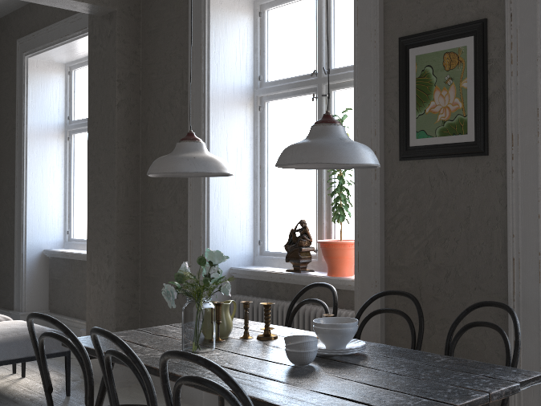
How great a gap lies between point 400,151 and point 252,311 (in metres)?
1.68

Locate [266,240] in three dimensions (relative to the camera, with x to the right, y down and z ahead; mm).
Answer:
(-22, 260, 5005)

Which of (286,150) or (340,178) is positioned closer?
(286,150)

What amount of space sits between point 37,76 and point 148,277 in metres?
2.91

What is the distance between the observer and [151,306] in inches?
211

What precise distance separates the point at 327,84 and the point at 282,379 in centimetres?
246

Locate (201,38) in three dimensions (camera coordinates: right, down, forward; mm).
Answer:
(-460, -1098, 4820)

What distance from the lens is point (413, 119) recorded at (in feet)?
11.2

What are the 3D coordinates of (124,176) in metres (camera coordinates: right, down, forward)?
(-1.07, -0.20, 5.42)

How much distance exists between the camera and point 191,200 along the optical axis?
4.91 metres

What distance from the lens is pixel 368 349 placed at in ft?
9.49

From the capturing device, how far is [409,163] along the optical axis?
136 inches

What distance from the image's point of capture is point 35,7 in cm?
708

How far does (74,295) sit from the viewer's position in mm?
6881

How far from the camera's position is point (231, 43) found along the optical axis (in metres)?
4.90

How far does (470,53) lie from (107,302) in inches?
135

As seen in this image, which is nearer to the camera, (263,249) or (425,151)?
(425,151)

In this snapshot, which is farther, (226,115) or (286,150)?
(226,115)

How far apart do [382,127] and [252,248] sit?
1738 mm

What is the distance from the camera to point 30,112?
7.22 meters

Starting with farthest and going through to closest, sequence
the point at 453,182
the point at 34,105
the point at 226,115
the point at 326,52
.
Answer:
the point at 34,105, the point at 226,115, the point at 326,52, the point at 453,182

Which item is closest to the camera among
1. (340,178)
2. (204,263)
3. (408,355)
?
(408,355)

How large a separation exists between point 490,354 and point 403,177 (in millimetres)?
947
